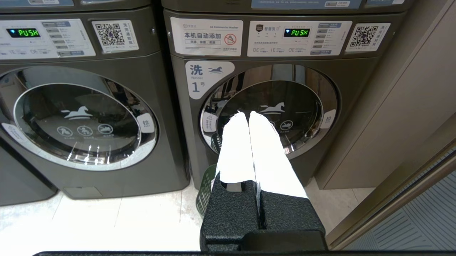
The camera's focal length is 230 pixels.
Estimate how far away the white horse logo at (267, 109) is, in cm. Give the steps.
Physical span ≈ 8.6 cm
Edges: (259, 111), (281, 108)
Apparent span = sqrt((281 - 259)^2 + (111 - 108)^2) = 22 px
Distance = focal length * physical span / apparent span = 230 * 8.6 / 22 = 89.9 cm
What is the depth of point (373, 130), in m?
0.97
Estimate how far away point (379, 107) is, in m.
0.87
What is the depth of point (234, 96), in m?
0.81
